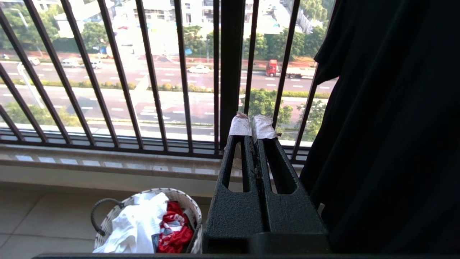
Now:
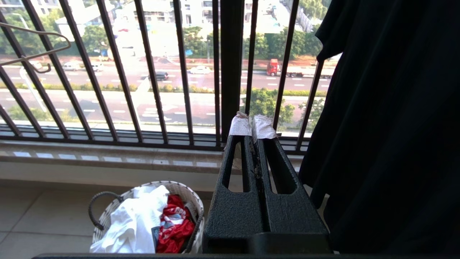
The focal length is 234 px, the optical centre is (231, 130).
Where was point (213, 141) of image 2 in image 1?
[212, 149]
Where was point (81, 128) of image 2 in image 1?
[83, 133]
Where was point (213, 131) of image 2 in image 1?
[212, 139]
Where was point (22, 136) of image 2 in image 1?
[25, 140]
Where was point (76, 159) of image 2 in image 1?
[77, 164]
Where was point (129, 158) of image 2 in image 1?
[129, 163]
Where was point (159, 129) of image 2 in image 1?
[159, 136]
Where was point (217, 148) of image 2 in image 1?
[216, 155]
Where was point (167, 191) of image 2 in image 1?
[167, 198]
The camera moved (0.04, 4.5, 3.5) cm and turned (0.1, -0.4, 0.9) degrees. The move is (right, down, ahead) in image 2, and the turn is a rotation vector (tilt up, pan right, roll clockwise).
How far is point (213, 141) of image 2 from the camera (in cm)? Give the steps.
In image 1: (212, 149)
Lens distortion: small
With the camera's turn undone = (212, 149) rotated by (-0.1, 0.4, -0.9) degrees = (214, 150)
Parallax in y = 150 - 141 = 9 px, too small to triangulate
Estimated depth: about 120.3 cm
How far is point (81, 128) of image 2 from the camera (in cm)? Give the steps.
In image 1: (83, 133)
Lens distortion: small
With the camera's turn undone = (83, 133) rotated by (-0.1, 0.4, -0.9) degrees = (85, 136)
Parallax in y = 136 - 128 = 8 px, too small to triangulate
Estimated depth: about 123.6 cm
